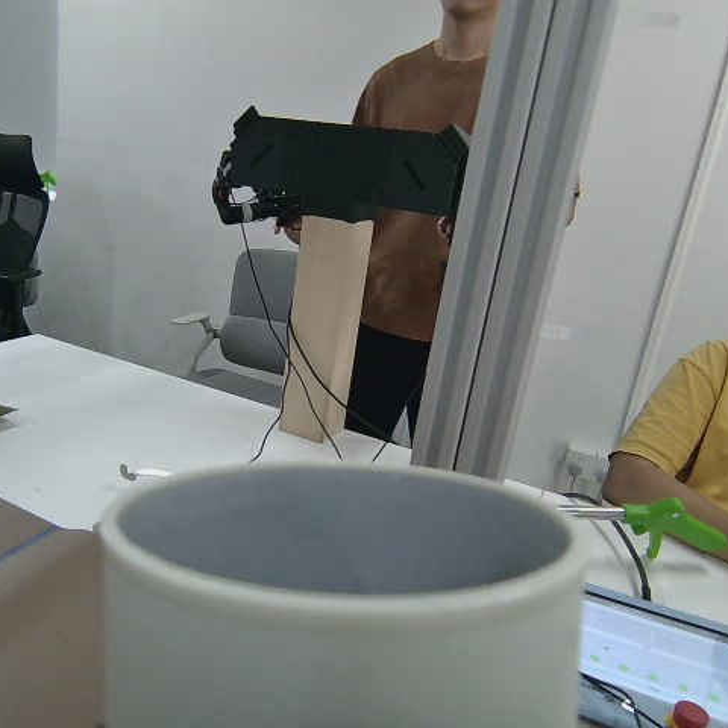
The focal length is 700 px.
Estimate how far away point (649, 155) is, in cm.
202.8
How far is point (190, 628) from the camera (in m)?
0.111
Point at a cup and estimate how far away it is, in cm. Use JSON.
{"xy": [281, 595], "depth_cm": 10.7}
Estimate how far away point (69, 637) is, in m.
0.593
